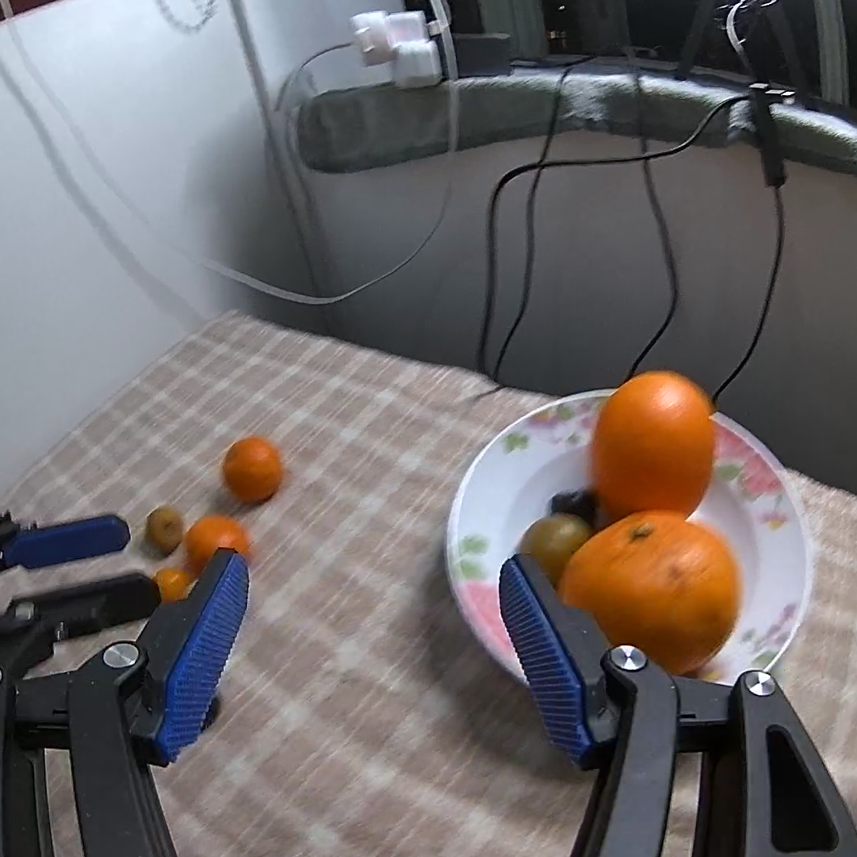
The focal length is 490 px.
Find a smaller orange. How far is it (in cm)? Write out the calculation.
Pixel: (253, 462)
Edges: (230, 447), (275, 491)
Size in pixels = √((275 − 230)² + (491 − 447)²) = 63 px
Physical size ≈ 3.8 cm
Distance from the camera = focal length × physical size ÷ size in pixels = 490 × 3.8 ÷ 63 = 29.6 cm
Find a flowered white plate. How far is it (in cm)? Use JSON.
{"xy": [534, 459], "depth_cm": 24.3}
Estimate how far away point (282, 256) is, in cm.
55.3
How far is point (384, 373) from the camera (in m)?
0.355
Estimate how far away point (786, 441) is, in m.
0.311
